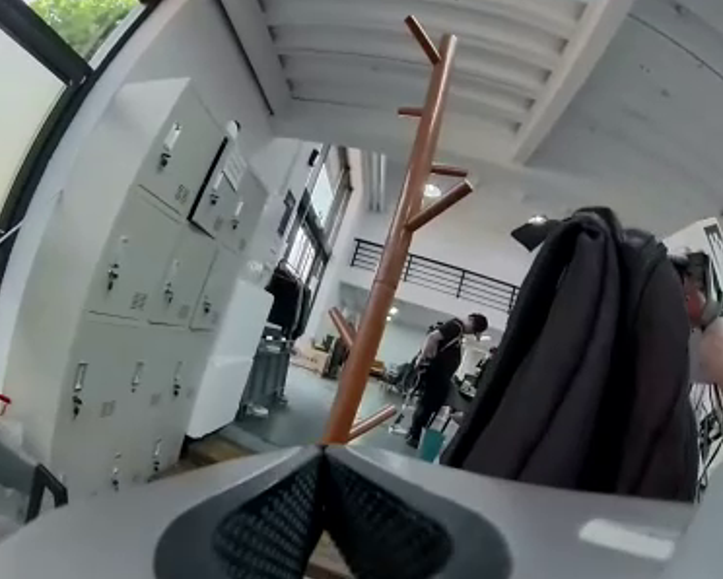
1. How far back from the lens is the rack at column 401, row 238 in m? Round it. Answer in JSON.
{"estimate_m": 0.4}
2. Is the camera more than 2 m away from the point at column 343, row 241? Answer in JSON.
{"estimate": true}
3. I'd like to know the distance between the rack at column 401, row 238 and the point at column 88, row 278. [m] Round it. Answer in JSON.
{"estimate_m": 0.9}
4. Which sits closer to the camera, the point at column 113, row 412 or the point at column 438, row 340, in this frame? Answer in JSON.
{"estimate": "point at column 113, row 412"}
5. Quick one: depth of the point at column 88, row 278 in m? Round it. Answer in JSON.
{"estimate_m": 0.7}
